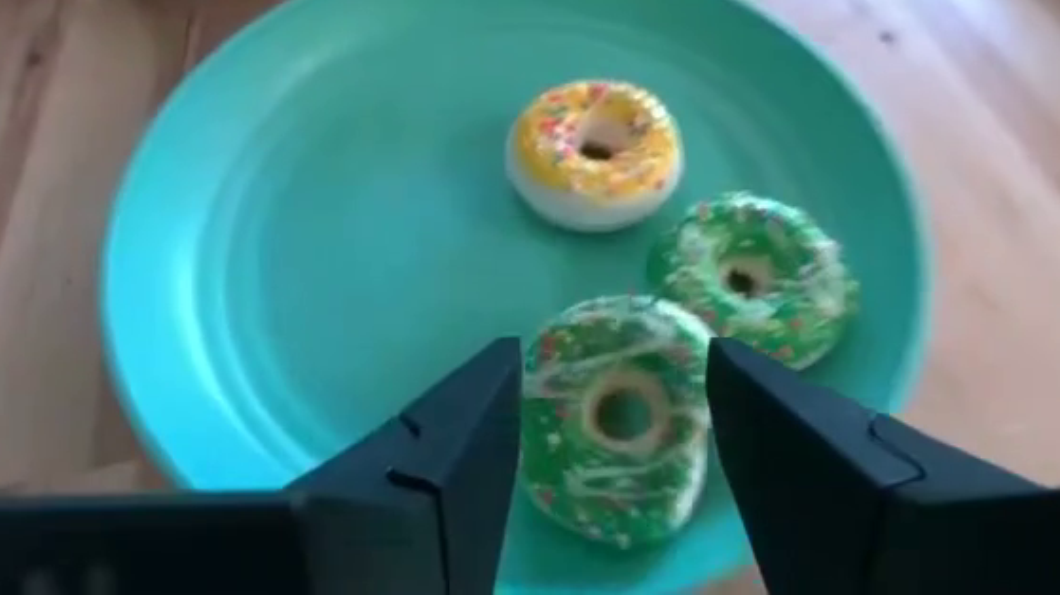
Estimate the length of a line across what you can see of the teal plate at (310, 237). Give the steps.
True size ~ 19.5 cm
Opposite edges: (107, 250), (892, 151)
Size in the image = sqrt((892 - 107)**2 + (250 - 151)**2) = 791 px
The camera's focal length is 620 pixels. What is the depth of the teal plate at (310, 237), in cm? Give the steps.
Depth = focal length * true size / size in the image = 620 * 19.5 / 791 = 15.3 cm
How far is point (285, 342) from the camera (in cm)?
15.1
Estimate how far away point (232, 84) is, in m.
0.17
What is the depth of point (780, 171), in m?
0.18
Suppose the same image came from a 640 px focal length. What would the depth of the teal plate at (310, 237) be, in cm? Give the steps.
Depth = focal length * true size / size in the image = 640 * 19.5 / 791 = 15.8 cm
